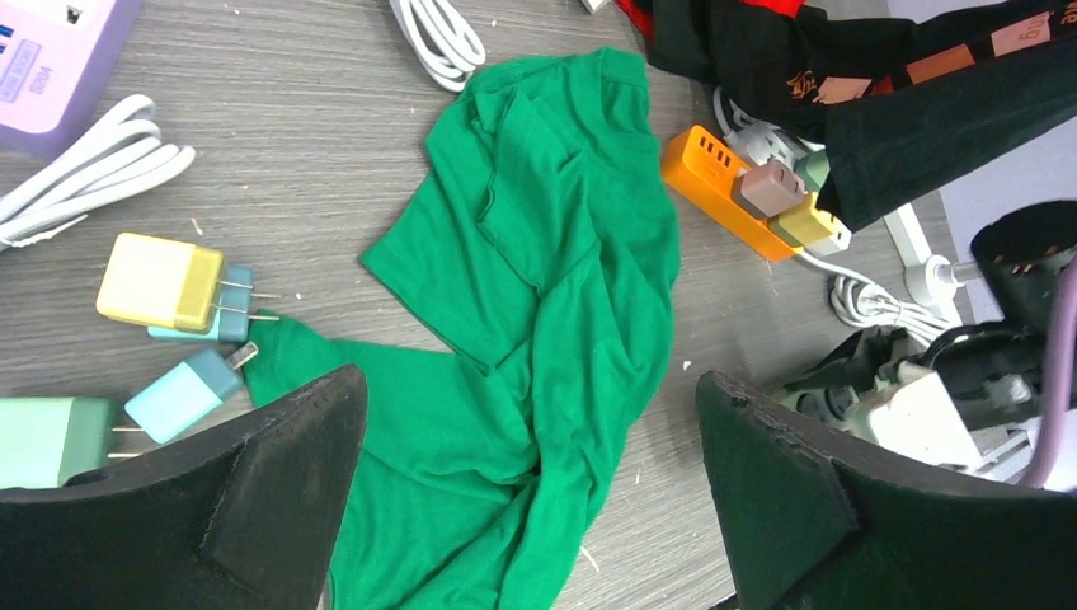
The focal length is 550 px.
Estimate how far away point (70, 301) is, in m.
0.278
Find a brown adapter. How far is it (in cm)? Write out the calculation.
Position in the image: (765, 187)
Opposite edges: (758, 166), (778, 214)
Apparent span = √((778 - 758)² + (214 - 166)²) = 52 px
Real span ≈ 4.6 cm
Distance = focal length · real span / apparent span = 550 · 4.6 / 52 = 48.7 cm
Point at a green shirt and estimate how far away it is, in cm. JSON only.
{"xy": [548, 294], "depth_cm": 38.7}
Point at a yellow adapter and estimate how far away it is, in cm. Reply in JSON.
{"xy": [159, 280], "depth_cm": 25.4}
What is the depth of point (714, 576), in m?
0.441
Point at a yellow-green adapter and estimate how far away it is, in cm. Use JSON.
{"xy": [809, 223], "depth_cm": 47.1}
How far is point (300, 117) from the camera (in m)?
0.348
